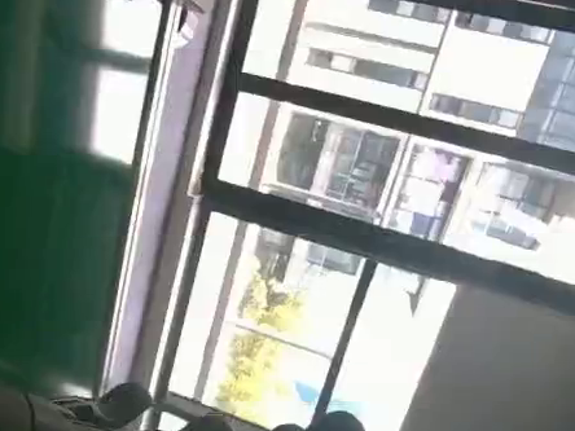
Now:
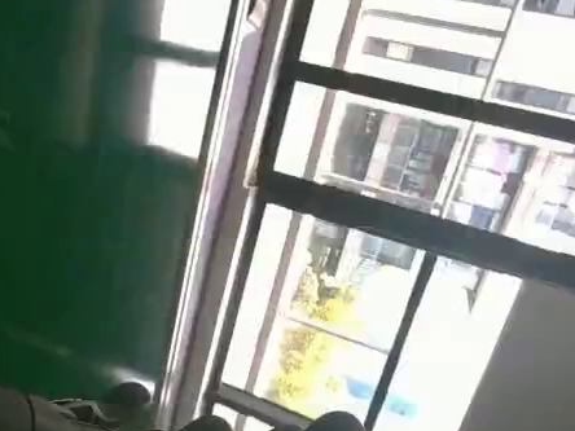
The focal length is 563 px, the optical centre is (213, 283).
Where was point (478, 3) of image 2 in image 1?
[415, 19]
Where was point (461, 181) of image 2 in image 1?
[401, 190]
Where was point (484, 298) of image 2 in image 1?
[426, 302]
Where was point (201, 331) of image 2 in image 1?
[146, 339]
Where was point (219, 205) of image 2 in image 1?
[163, 213]
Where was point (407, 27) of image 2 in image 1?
[348, 41]
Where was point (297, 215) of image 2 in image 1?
[242, 223]
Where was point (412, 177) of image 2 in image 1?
[356, 186]
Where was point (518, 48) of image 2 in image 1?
[451, 64]
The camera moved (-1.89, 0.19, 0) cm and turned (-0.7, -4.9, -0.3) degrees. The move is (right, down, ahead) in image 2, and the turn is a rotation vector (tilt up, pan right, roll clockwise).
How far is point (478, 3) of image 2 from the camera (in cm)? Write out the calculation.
In image 1: (415, 19)
Lens distortion: small
Without the rotation = (415, 19) rotated by (0.7, 4.9, 0.3) degrees = (474, 2)
Parallax in x = 474 - 478 = -4 px, too small to triangulate
Depth: about 195.0 cm
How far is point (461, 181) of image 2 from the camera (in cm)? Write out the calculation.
In image 1: (401, 190)
Lens distortion: small
Without the rotation = (401, 190) rotated by (0.7, 4.9, 0.3) degrees = (457, 181)
Parallax in x = 457 - 461 = -4 px, too small to triangulate
Depth: about 207.8 cm
